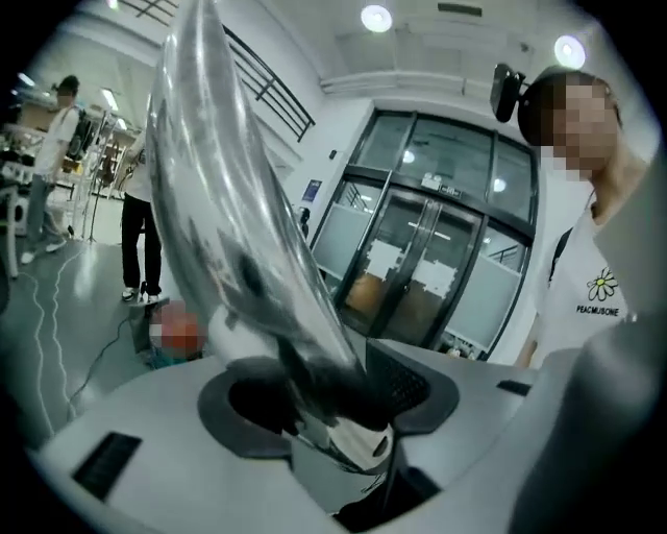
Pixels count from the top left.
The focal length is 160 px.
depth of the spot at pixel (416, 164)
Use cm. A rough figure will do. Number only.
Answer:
239
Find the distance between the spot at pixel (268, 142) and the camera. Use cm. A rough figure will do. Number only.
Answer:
232
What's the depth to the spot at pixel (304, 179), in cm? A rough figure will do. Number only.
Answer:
290
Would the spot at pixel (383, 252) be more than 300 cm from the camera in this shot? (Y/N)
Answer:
N.
